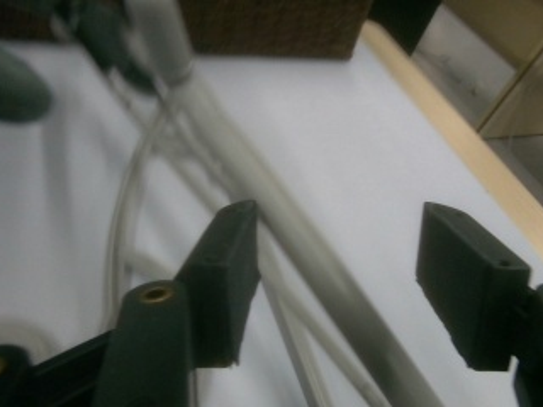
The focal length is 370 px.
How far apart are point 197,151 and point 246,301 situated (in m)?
0.234

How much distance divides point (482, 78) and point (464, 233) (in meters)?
2.523

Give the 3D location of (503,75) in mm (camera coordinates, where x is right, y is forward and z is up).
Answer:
(1472, 2208, 816)

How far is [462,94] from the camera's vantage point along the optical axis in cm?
194.8

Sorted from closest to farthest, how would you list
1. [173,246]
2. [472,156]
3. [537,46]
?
[173,246] < [472,156] < [537,46]

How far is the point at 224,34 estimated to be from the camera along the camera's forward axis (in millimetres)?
391

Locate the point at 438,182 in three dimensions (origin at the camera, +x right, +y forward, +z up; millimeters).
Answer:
(166, 351, 21)

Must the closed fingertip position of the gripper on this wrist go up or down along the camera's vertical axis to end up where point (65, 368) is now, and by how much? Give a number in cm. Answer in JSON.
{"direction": "down", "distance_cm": 2.0}

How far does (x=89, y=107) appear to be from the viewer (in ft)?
1.034

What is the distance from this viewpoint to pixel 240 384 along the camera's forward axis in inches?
7.99

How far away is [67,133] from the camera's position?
0.293 m

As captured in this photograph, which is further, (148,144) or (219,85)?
(219,85)

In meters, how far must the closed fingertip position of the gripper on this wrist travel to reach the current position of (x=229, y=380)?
0.135

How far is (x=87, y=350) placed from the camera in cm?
6.4

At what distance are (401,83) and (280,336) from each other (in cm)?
40.6

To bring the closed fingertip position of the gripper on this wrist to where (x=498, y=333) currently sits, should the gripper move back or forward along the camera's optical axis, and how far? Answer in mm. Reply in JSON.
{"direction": "back", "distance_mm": 41}

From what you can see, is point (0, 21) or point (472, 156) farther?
point (472, 156)

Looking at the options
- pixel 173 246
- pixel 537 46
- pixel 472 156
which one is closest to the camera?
pixel 173 246

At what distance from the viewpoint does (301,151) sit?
13.23 inches

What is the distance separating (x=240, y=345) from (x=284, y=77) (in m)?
0.375

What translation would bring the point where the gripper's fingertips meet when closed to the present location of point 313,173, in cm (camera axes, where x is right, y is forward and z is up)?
(1.8, 21.0, 3.2)

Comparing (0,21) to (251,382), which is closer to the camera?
(251,382)

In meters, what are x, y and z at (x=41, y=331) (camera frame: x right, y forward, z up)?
(-0.118, 0.201, -0.066)

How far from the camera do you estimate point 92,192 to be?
0.863ft

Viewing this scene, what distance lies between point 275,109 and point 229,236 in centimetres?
30.5

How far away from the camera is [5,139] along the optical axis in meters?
0.277

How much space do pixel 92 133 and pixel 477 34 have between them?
1.847m
